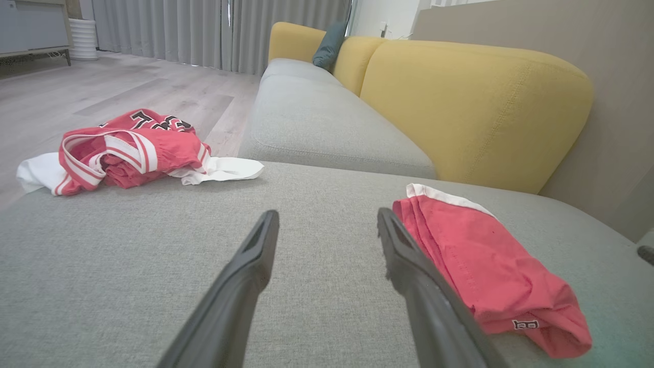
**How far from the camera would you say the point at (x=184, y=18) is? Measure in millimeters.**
Approximately 2955 mm

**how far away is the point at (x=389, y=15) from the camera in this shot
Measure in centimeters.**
Approximately 201.4 cm

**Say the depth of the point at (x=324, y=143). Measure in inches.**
Approximately 25.8 in

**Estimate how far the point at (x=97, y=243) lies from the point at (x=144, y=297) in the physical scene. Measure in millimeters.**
Approximately 88 mm

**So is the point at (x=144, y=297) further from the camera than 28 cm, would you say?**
No

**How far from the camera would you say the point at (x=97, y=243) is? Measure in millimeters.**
Approximately 228 mm

